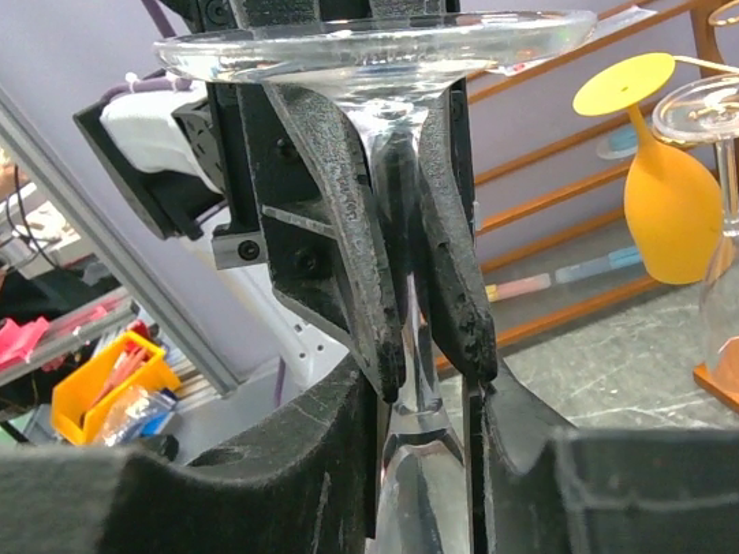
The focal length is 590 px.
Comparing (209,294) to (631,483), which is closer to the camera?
(631,483)

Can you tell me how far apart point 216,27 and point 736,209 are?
29.9 cm

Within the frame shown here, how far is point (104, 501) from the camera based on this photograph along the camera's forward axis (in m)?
0.034

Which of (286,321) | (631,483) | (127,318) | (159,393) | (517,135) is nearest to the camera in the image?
(631,483)

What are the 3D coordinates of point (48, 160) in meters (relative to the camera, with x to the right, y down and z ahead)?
(-0.387, -0.143, 0.778)

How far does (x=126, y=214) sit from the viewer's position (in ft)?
2.731

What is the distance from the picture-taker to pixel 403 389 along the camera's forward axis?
0.101m

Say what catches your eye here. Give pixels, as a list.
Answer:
- bowl (417, 433)

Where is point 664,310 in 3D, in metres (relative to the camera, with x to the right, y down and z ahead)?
(0.345, 0.039, 0.653)

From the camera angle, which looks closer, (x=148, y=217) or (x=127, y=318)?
(x=148, y=217)

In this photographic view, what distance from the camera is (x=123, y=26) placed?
0.728 m

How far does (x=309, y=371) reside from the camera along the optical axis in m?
0.580

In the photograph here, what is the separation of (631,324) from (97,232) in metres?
0.682

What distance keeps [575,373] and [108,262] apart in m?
0.616

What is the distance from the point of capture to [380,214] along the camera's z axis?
11.4cm

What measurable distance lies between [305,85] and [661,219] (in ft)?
1.297

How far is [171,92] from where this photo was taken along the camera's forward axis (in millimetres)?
409

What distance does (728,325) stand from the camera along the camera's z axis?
1.190 ft
